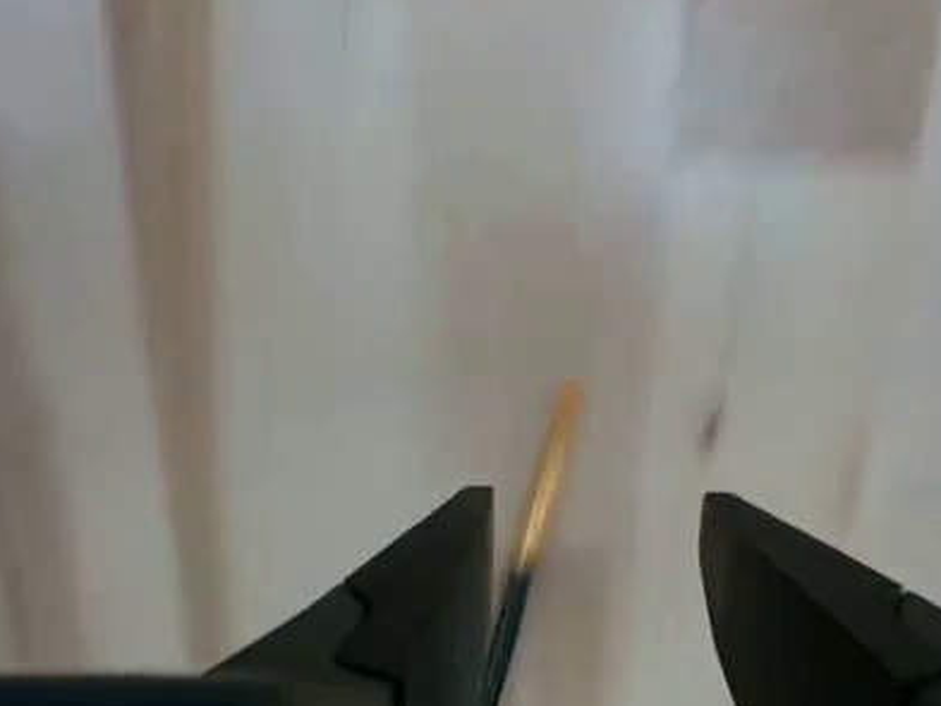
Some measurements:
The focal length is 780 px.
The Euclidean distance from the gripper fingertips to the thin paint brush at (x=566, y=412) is 35 mm.
